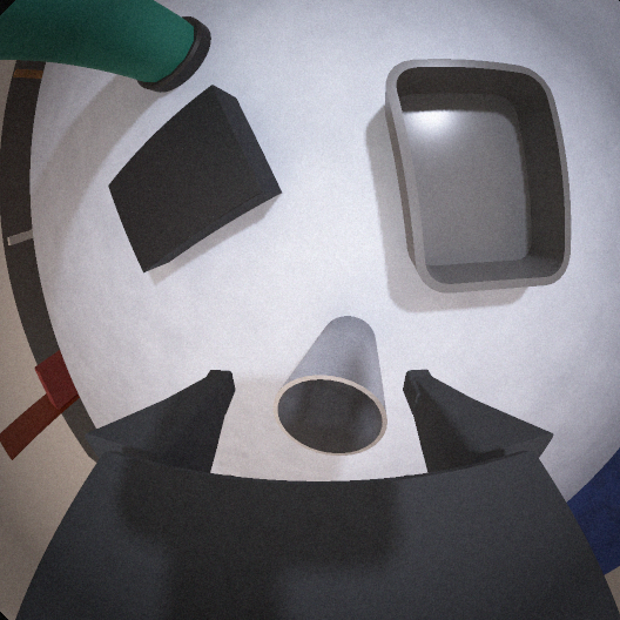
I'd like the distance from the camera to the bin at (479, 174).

6.3 inches

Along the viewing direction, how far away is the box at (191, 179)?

7.1 inches

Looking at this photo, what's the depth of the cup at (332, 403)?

8.2 inches

